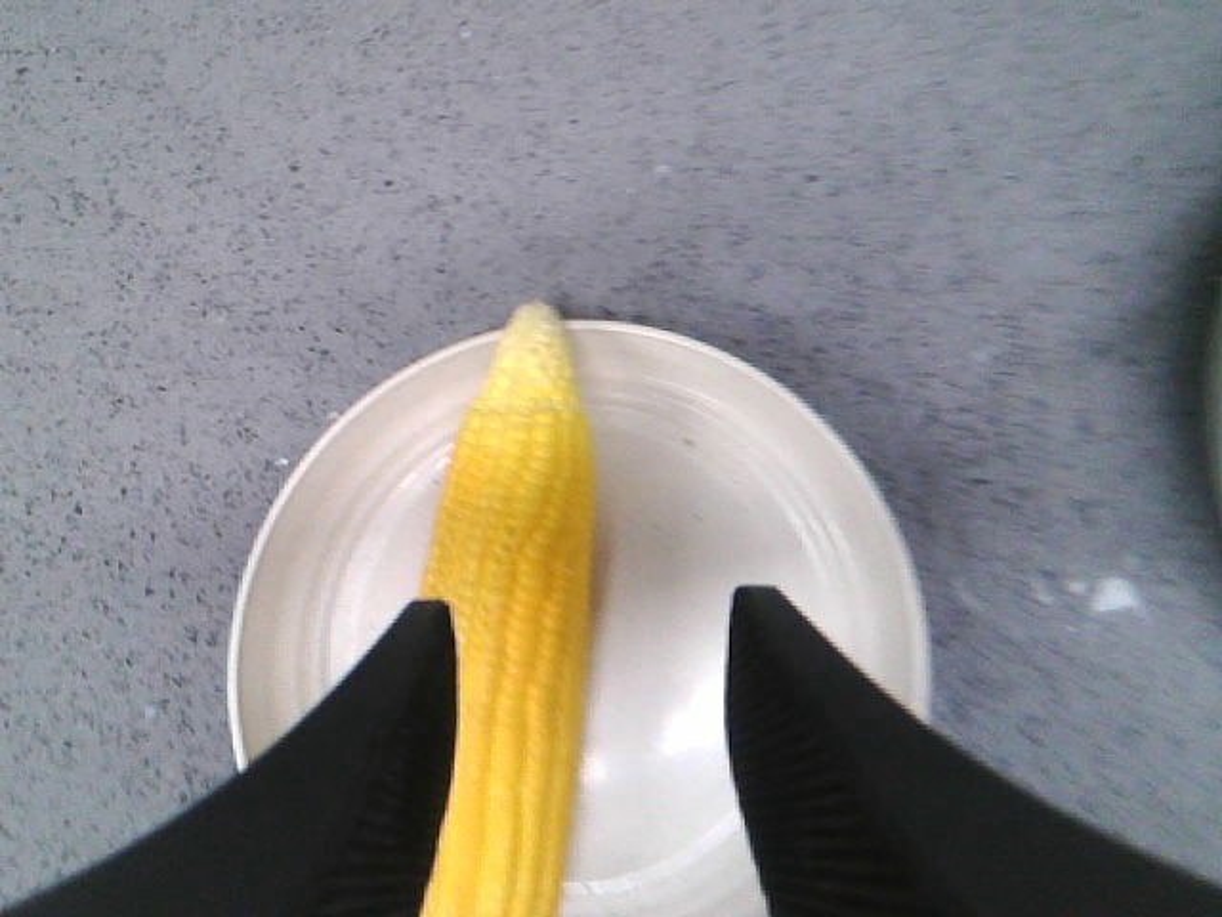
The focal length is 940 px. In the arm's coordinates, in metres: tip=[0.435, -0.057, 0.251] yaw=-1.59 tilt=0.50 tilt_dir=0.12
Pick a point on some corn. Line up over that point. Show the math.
Corn: pixel (512, 575)
Going straight down, the gripper lands at: (621, 592)
Offset right in the image ≈ -0.027 m
Offset up in the image ≈ 0.005 m
Image right, in the arm's axes = (cos(yaw), sin(yaw)) = (cos(-1.59), sin(-1.59)) = (-0.019, -1.000)
Image up, in the arm's axes = (-sin(yaw), cos(yaw)) = (1.000, -0.019)
Move = offset right · image right + offset up · image up = -0.027 · (-0.019, -1.000) + 0.005 · (1.000, -0.019) = (0.006, 0.027) m
Goal = tip + move = (0.435, -0.057) + (0.006, 0.027) = (0.441, -0.030) m
Distance to move = √(0.006² + 0.027²) = 0.028 m
Lined up before moving (within 0.02 m)? 0.028 ≥ 0.02, so no
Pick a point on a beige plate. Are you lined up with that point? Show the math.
Beige plate: pixel (762, 478)
Going straight down, the gripper lands at: (621, 592)
Offset right in the image ≈ 0.041 m
Offset up in the image ≈ 0.034 m
Image right, in the arm's axes = (cos(yaw), sin(yaw)) = (cos(-1.59), sin(-1.59)) = (-0.019, -1.000)
Image up, in the arm's axes = (-sin(yaw), cos(yaw)) = (1.000, -0.019)
Move = offset right · image right + offset up · image up = 0.041 · (-0.019, -1.000) + 0.034 · (1.000, -0.019) = (0.033, -0.042) m
Goal = tip + move = (0.435, -0.057) + (0.033, -0.042) = (0.468, -0.099) m
Distance to move = √(0.033² + (-0.042)²) = 0.053 m
Lined up (within 0.02 m)? 0.053 ≥ 0.02, so no
